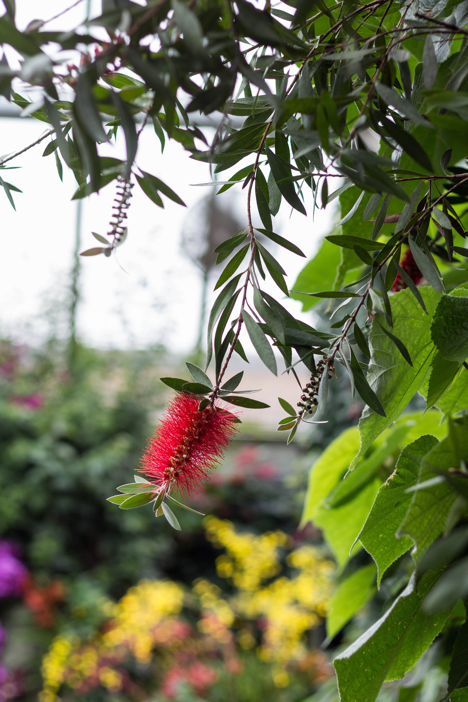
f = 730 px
The red bottlebrush flower at pixel (186, 445) has a depth from the camera of 58cm.
The narrow green leaf at pixel (393, 507) has a depth from the camera of 60cm.
The large fuzzy green leaf at pixel (393, 363) has a depth from the camera of 59cm.
The spot at (384, 361) has a depth from the camera of 59cm.
The spot at (276, 340) has a depth from the camera of 54cm.
The spot at (191, 440) has a depth from the camera of 58cm.
